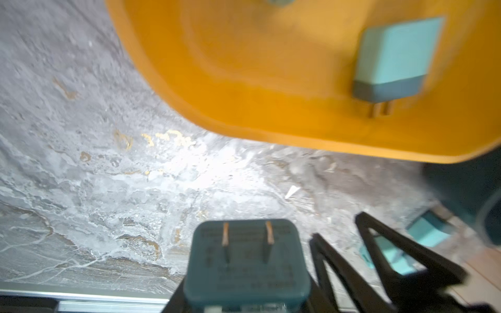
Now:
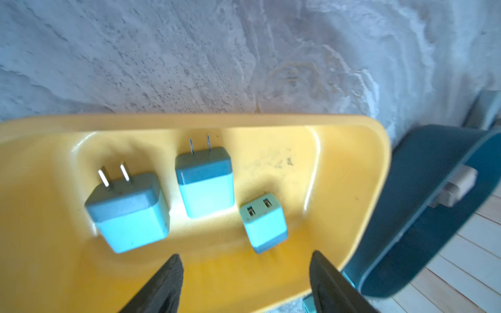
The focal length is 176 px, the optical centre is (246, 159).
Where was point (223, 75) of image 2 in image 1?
out of view
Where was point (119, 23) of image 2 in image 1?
out of view
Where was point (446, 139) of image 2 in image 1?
out of view
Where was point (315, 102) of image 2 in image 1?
out of view
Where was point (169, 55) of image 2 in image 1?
out of view
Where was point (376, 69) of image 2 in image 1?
out of view
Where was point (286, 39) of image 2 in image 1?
out of view
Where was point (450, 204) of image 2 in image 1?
out of view
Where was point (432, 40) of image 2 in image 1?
out of view
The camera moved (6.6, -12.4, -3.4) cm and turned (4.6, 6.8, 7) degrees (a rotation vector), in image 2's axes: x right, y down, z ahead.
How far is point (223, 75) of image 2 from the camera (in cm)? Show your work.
In image 1: out of view, so can't triangulate
Depth: about 13.1 cm
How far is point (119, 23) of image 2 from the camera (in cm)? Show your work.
In image 1: out of view, so can't triangulate
Depth: about 10.1 cm
